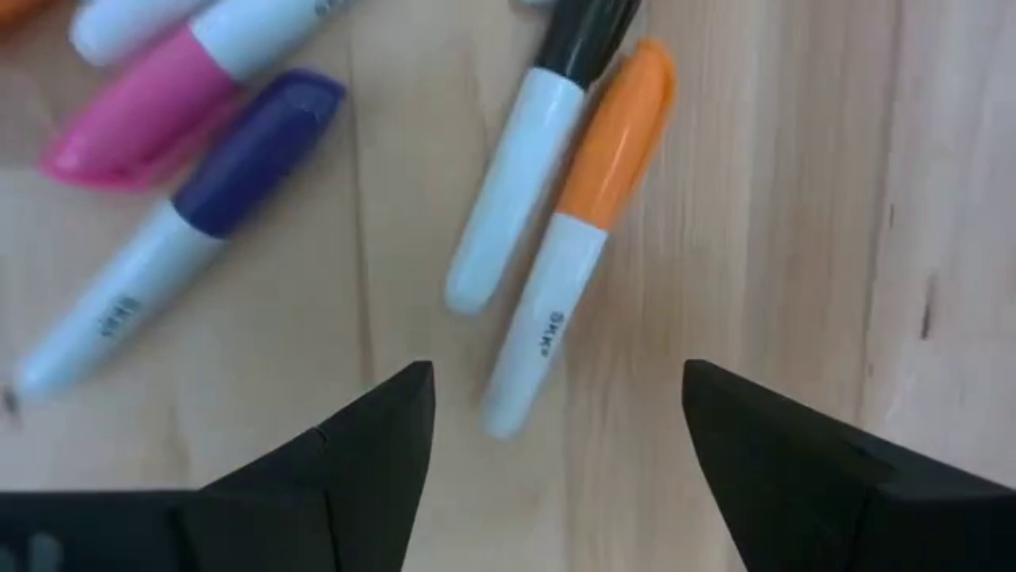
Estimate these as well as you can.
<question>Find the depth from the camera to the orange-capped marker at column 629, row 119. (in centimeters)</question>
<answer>10.2</answer>
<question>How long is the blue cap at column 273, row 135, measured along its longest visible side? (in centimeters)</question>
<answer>3.9</answer>
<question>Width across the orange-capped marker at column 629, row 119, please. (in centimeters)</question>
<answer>1.2</answer>
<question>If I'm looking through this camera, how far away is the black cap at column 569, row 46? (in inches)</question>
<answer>3.9</answer>
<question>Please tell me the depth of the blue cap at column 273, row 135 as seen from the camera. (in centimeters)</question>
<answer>9.7</answer>
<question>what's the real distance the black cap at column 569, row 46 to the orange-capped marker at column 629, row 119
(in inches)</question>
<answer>0.7</answer>
